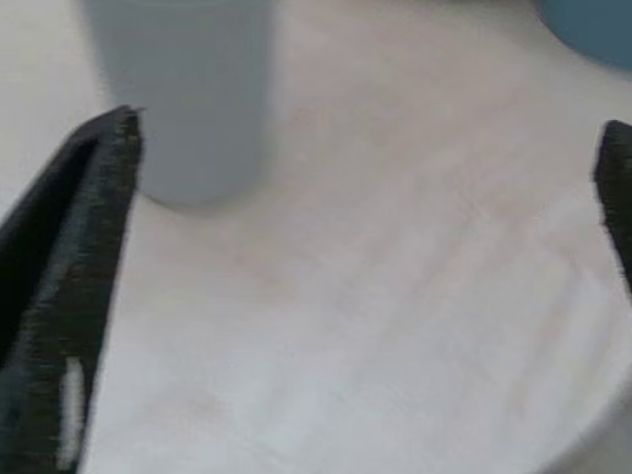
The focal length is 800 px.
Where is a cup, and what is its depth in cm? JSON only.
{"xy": [176, 39], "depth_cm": 29.7}
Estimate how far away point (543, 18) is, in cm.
45.8
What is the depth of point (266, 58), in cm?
32.7
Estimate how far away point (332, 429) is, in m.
0.280
